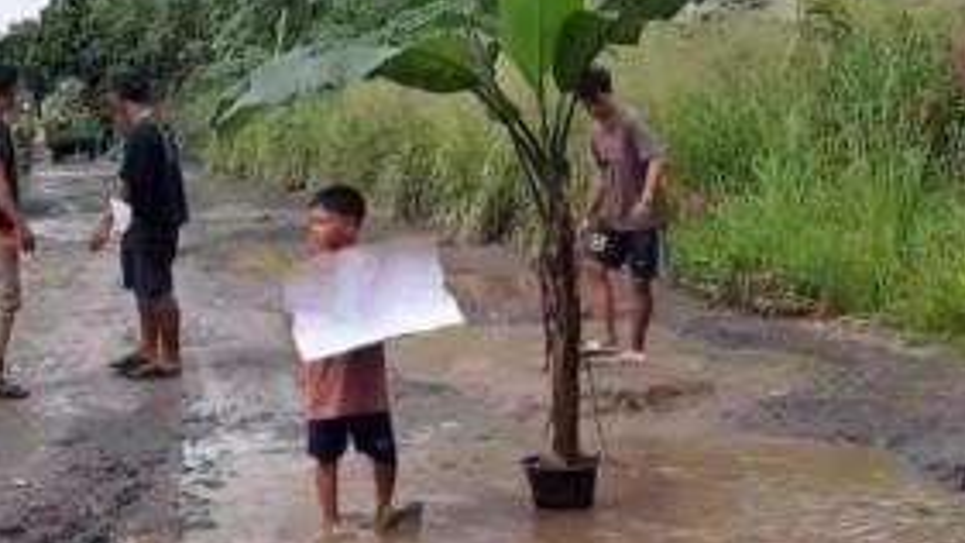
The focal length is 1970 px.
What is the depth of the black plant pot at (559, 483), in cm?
739.1
